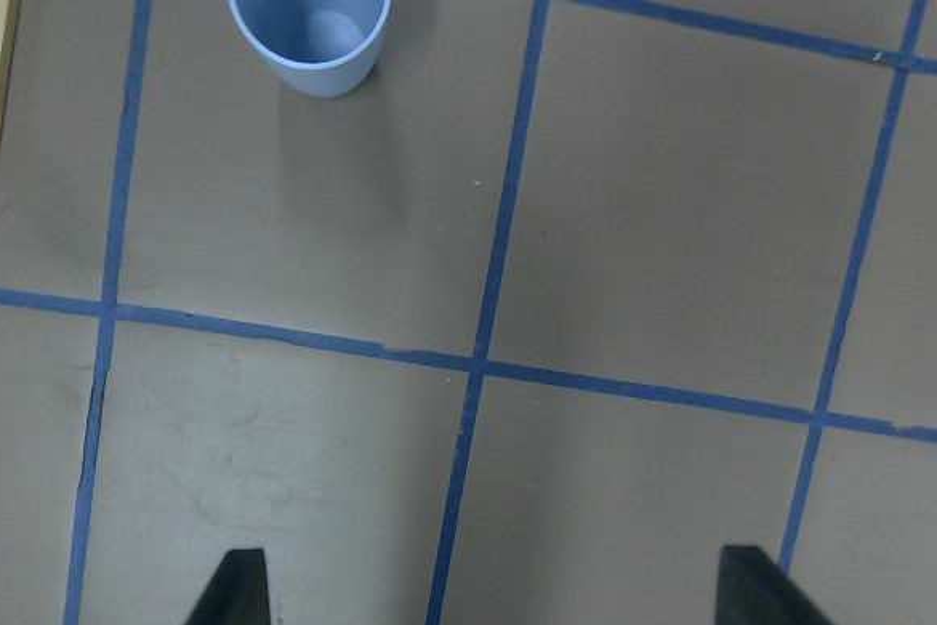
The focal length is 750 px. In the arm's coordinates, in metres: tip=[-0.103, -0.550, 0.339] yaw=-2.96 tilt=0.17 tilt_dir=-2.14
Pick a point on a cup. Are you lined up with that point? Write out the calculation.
Cup: pixel (319, 44)
Going straight down, the gripper lands at: (409, 398)
Error right in the picture ≈ -0.051 m
Error up in the picture ≈ 0.222 m
Picture right, in the arm's axes = (cos(yaw), sin(yaw)) = (cos(-2.96), sin(-2.96)) = (-0.984, -0.181)
Picture up, in the arm's axes = (-sin(yaw), cos(yaw)) = (0.181, -0.984)
Move = error right × picture right + error up × picture up = -0.051 × (-0.984, -0.181) + 0.222 × (0.181, -0.984) = (0.090, -0.209) m
Goal = tip + move = (-0.103, -0.550) + (0.090, -0.209) = (-0.013, -0.759) m
Distance to move = √(0.090² + (-0.209)²) = 0.228 m
Lined up (within 0.02 m)? 0.228 ≥ 0.02, so no
